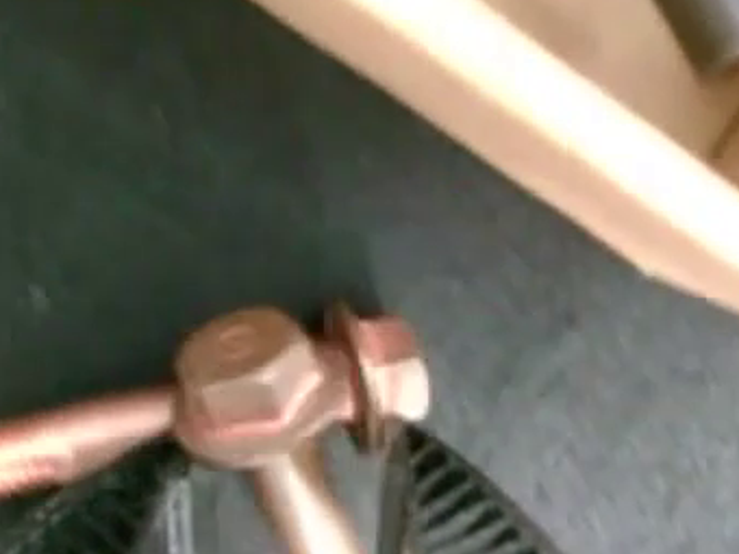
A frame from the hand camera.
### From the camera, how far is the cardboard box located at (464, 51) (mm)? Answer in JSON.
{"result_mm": 86}

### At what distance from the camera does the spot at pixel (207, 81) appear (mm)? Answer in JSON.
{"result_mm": 119}

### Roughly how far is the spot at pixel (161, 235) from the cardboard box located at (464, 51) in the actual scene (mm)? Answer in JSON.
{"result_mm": 51}

